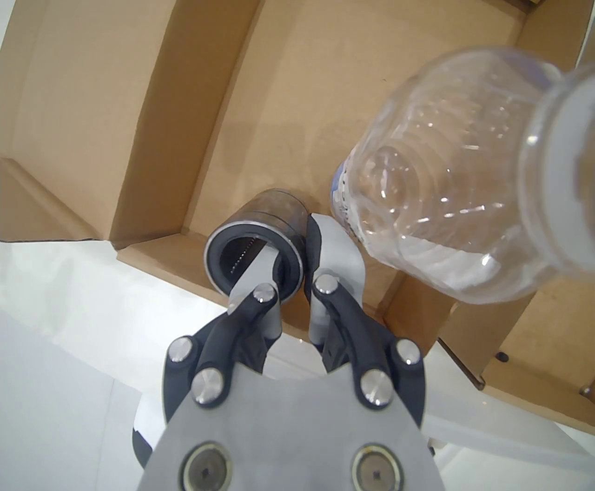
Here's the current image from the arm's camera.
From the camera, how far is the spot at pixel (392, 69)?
6.6 inches
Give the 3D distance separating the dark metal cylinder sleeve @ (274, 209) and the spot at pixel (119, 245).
4.4 inches
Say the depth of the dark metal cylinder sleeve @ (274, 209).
5.1 inches
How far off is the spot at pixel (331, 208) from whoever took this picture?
7.4 inches
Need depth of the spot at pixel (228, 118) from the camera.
7.2 inches
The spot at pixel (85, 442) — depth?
46.1 inches
